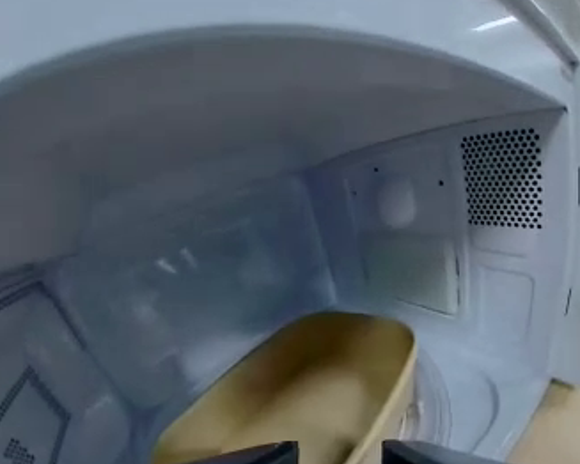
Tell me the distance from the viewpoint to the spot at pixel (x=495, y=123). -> The spot at pixel (x=495, y=123) sits about 0.127 metres away.
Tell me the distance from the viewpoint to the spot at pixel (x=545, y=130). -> The spot at pixel (x=545, y=130) sits about 0.104 metres away.
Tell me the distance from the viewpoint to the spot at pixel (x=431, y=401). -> The spot at pixel (x=431, y=401) sits about 0.141 metres away.
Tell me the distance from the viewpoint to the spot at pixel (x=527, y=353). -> The spot at pixel (x=527, y=353) sits about 0.128 metres away.
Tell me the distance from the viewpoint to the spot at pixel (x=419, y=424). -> The spot at pixel (x=419, y=424) sits about 0.128 metres away.
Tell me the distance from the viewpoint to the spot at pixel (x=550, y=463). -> The spot at pixel (x=550, y=463) sits about 0.078 metres away.
